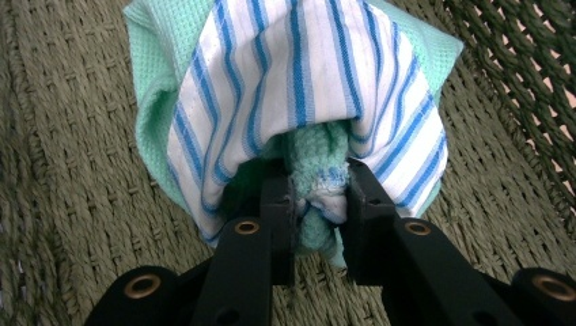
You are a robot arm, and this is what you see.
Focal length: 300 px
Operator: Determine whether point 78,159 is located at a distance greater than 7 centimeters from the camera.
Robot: yes
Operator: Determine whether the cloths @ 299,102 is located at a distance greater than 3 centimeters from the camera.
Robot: yes
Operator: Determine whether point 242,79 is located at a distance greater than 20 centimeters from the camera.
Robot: no
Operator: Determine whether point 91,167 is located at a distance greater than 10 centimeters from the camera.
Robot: yes
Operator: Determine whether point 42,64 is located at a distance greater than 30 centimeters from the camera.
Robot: no
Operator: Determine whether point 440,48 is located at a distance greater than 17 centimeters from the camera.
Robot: no
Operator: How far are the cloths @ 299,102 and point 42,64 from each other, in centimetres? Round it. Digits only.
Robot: 17
